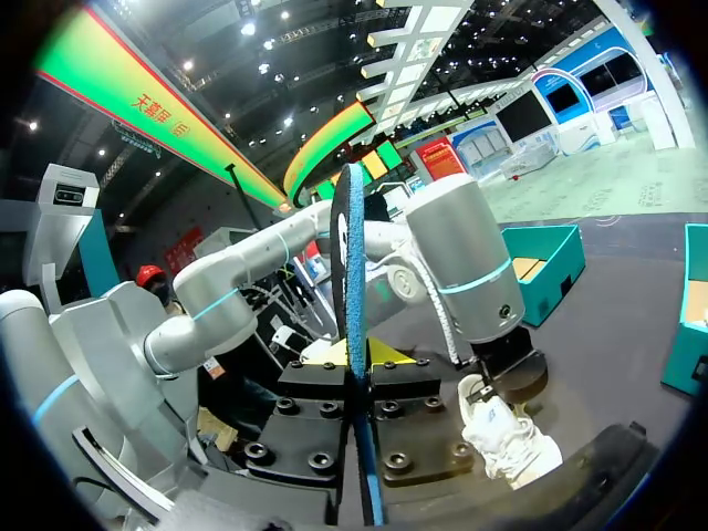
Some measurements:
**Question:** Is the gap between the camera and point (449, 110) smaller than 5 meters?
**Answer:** nope

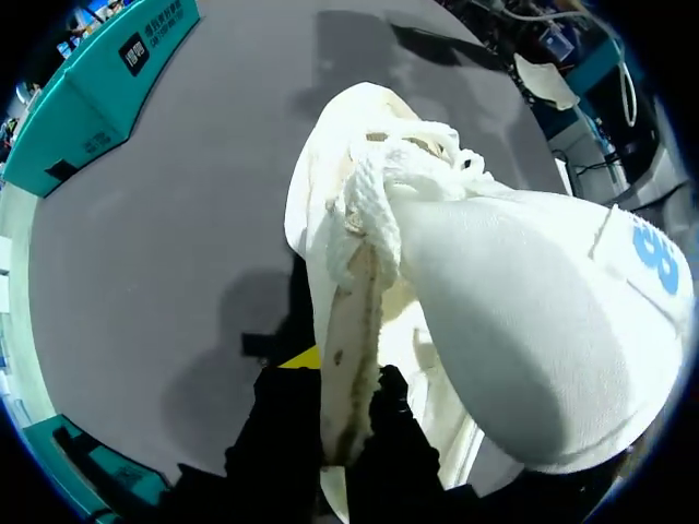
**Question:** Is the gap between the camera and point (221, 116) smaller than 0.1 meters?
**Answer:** nope

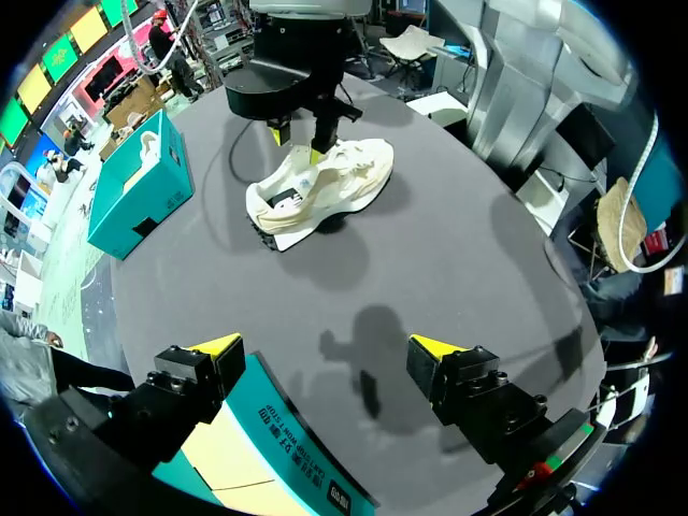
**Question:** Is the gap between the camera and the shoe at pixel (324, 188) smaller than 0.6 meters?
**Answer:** yep

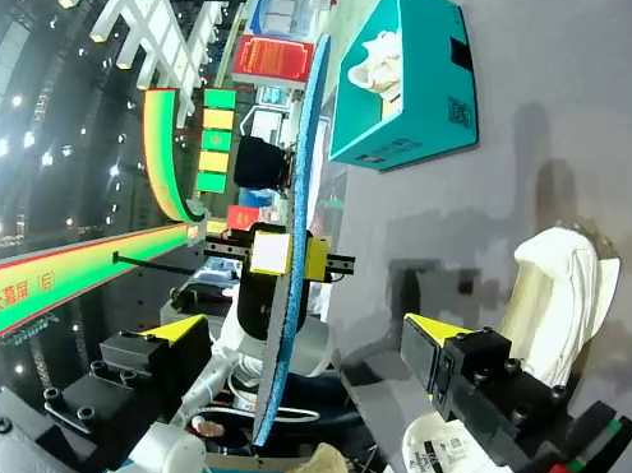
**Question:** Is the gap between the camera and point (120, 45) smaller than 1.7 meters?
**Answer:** nope

